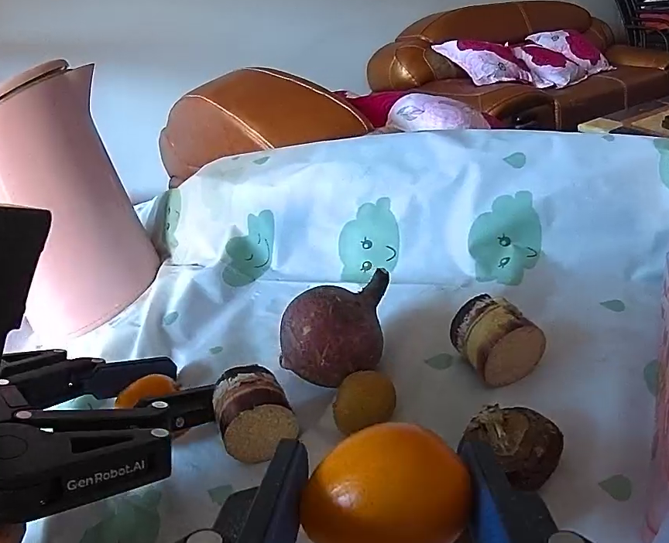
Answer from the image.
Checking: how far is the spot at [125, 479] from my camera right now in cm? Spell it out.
fifteen centimetres

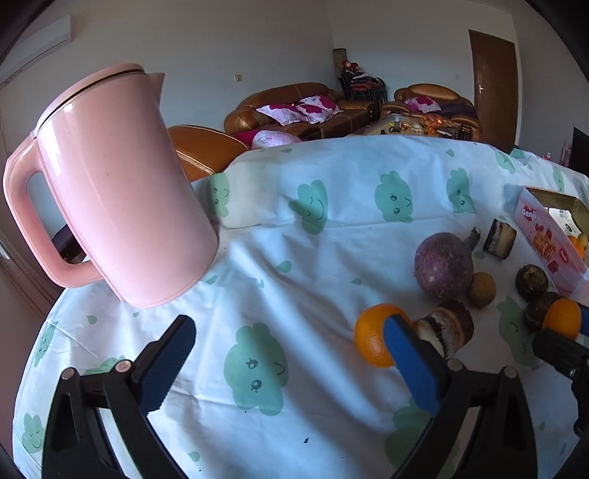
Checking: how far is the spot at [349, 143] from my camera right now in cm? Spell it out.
twenty-six centimetres

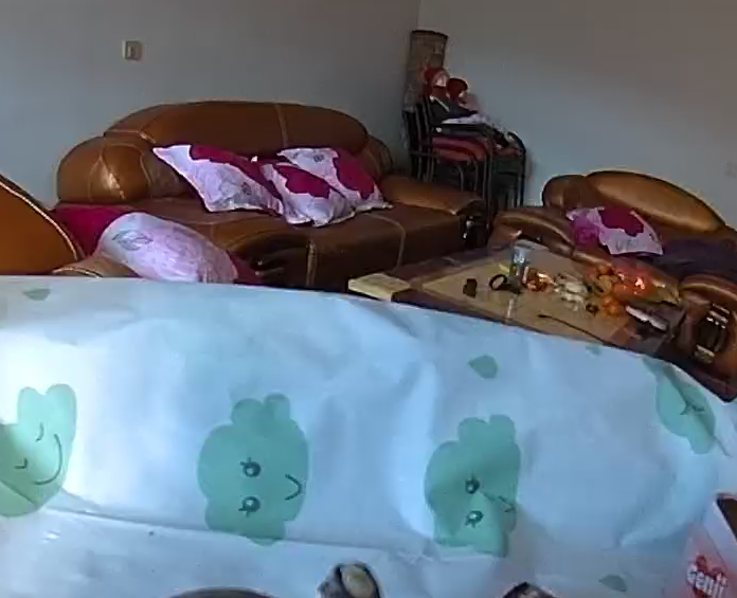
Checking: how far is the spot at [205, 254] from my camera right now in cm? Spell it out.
one hundred thirty-three centimetres

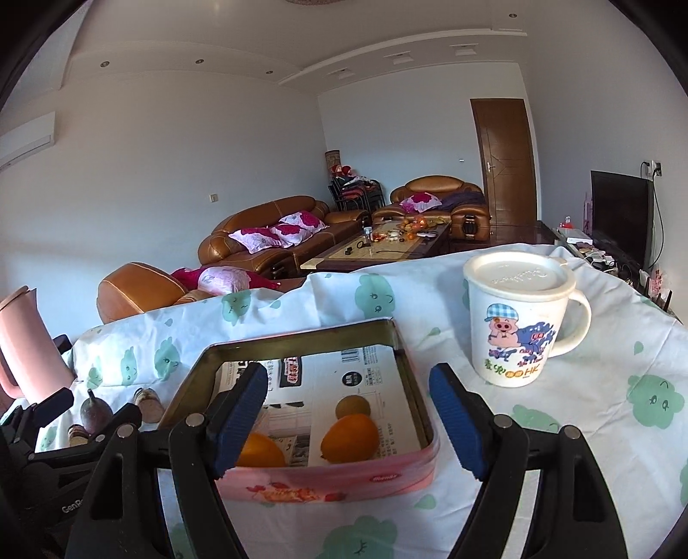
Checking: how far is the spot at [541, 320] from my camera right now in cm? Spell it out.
fifteen centimetres

